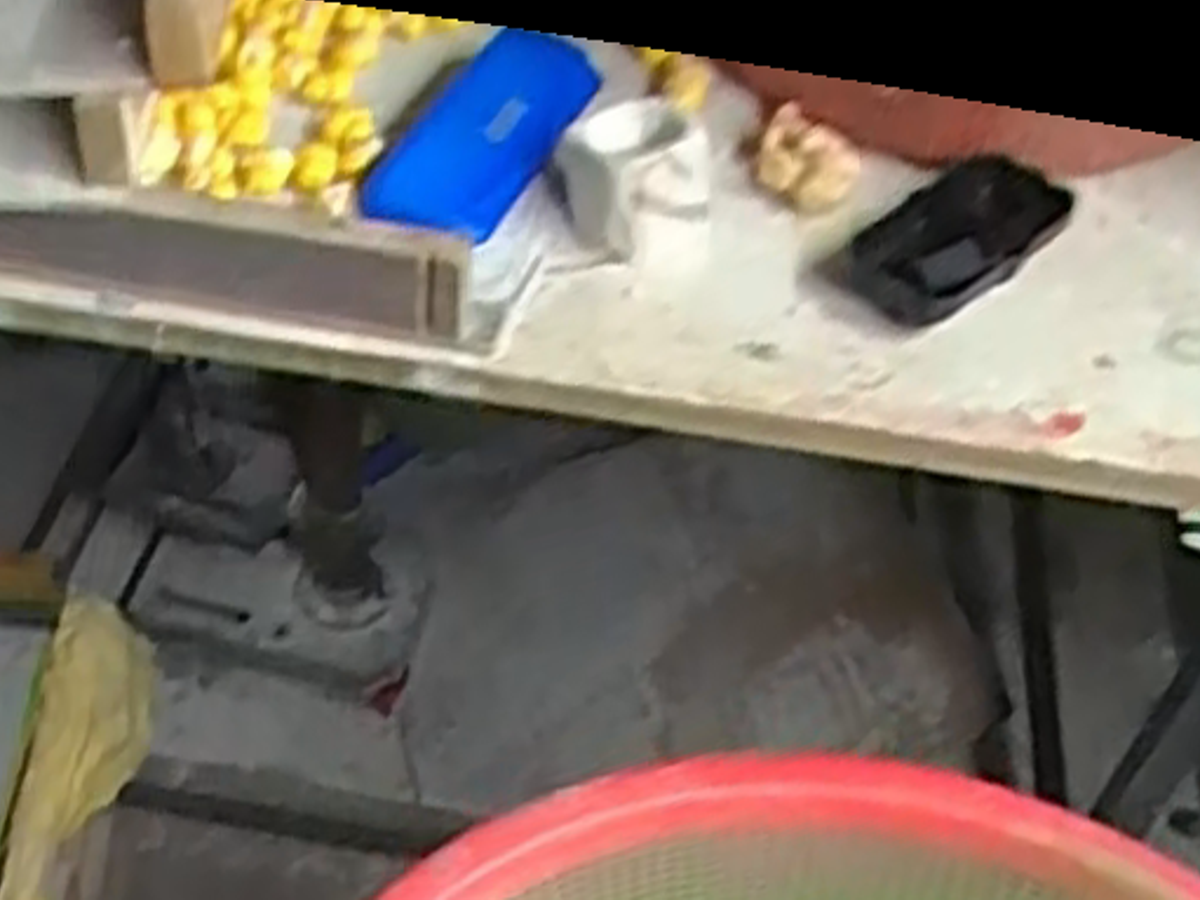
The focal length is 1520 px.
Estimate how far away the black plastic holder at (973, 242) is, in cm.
64.6
